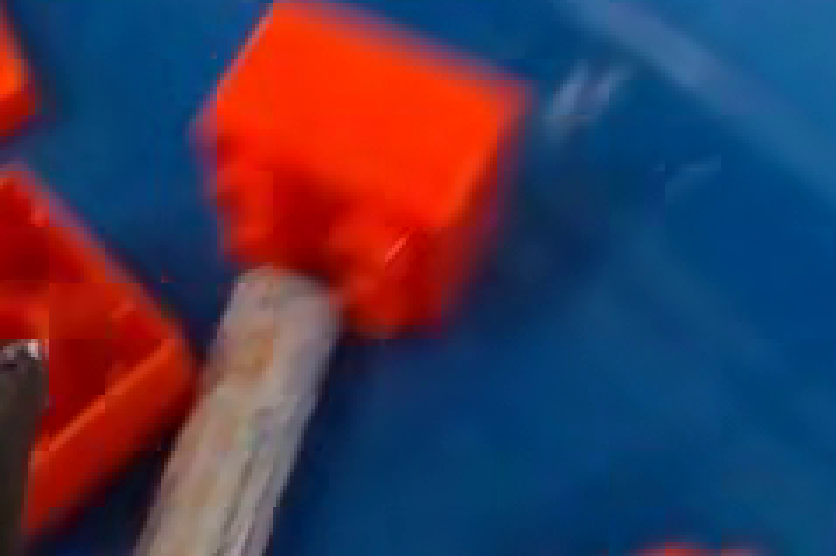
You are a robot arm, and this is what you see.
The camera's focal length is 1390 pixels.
Q: I'm curious how wide the orange brick is. Report lengths in millimeters. Leave out the unit.
A: 38
Q: Tell me the distance between the camera and the battery. Report lengths in millimeters. Leave out the unit.
A: 156
Q: i need the depth for the orange brick
Report lengths in millimeters. Leave out the unit.
A: 154
